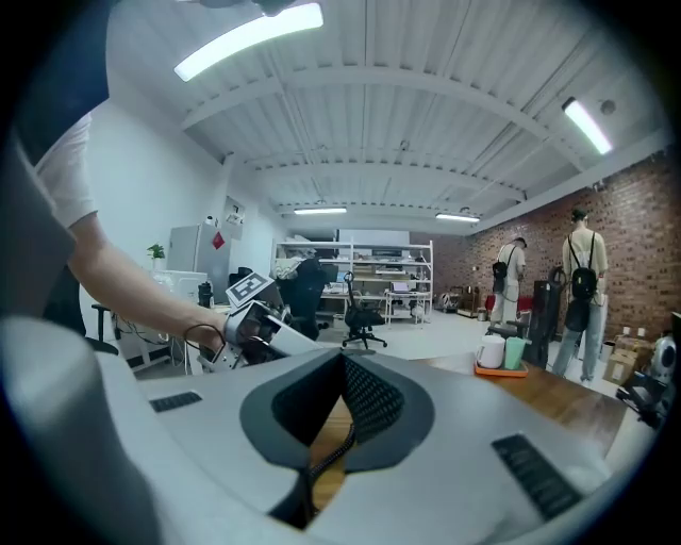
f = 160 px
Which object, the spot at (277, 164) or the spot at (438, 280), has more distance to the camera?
spot at (438, 280)
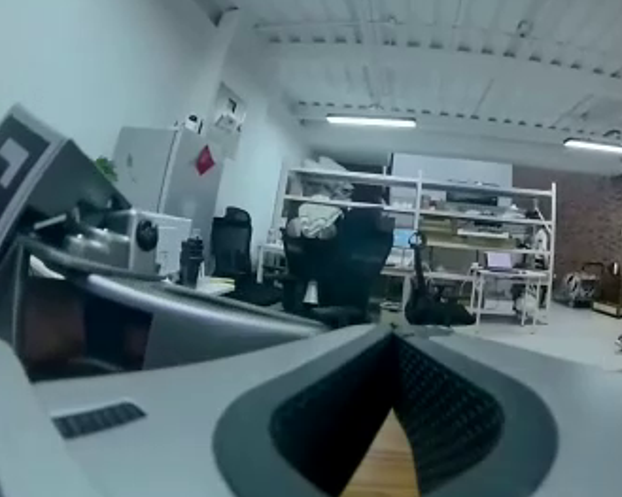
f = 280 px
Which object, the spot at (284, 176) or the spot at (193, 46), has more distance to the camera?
spot at (284, 176)
